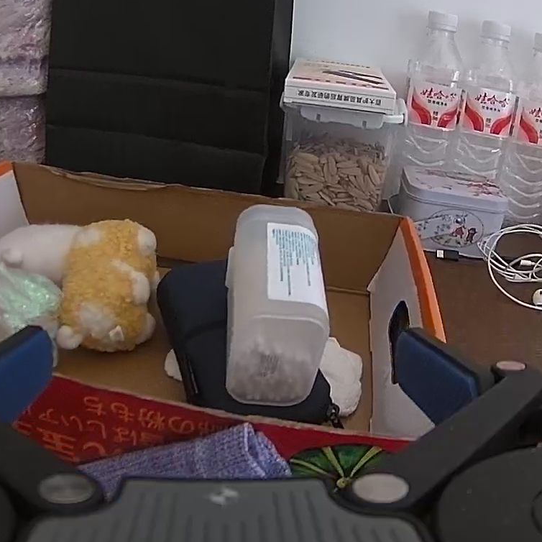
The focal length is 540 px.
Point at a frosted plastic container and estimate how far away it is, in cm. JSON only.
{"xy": [279, 308], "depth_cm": 21.8}
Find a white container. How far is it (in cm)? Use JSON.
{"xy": [454, 213], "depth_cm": 47.6}
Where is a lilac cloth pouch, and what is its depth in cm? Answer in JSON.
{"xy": [239, 451], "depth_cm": 17.5}
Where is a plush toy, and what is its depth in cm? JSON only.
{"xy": [111, 265], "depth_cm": 31.6}
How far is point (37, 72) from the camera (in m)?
0.575
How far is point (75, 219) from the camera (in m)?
0.436
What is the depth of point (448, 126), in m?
0.529
